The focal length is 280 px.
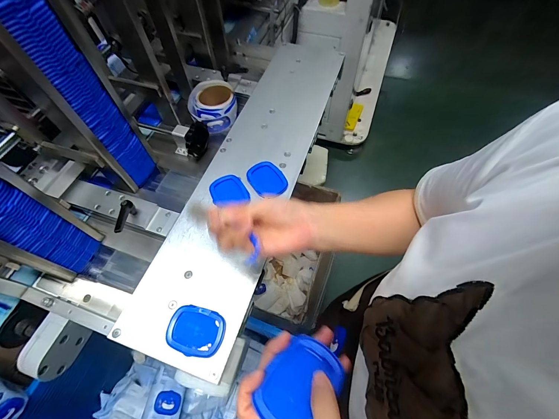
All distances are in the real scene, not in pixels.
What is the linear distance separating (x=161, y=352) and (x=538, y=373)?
40.7 cm

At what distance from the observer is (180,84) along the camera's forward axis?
68.1cm

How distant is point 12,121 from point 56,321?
1.109 ft

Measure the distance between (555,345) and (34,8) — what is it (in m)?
0.57

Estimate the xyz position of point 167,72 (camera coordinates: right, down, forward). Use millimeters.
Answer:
(-269, -329, 660)

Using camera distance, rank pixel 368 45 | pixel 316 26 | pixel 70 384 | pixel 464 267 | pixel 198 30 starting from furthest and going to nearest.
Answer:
pixel 368 45
pixel 316 26
pixel 70 384
pixel 198 30
pixel 464 267

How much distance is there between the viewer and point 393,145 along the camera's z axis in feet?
6.51

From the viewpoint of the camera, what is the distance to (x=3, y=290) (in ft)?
1.37

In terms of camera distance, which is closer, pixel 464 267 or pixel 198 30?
pixel 464 267

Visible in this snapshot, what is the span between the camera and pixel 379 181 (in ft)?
6.07

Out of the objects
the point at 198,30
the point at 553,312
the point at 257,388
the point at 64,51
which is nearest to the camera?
the point at 553,312

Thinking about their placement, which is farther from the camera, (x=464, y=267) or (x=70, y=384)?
(x=70, y=384)

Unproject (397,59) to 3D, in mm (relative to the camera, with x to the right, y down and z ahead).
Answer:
(1033, -1316, 2412)

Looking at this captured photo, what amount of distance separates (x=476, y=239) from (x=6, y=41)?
0.52 metres

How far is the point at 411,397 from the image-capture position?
204 millimetres

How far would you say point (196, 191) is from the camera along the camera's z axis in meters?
0.52

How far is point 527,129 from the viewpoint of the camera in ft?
0.70

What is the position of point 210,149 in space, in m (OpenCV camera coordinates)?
(-0.171, -0.149, 0.679)

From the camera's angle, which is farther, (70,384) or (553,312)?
(70,384)

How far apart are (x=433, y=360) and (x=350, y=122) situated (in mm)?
1674

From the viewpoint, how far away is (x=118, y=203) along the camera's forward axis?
20.09 inches

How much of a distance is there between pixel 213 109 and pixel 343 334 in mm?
529

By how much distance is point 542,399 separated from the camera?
0.512ft
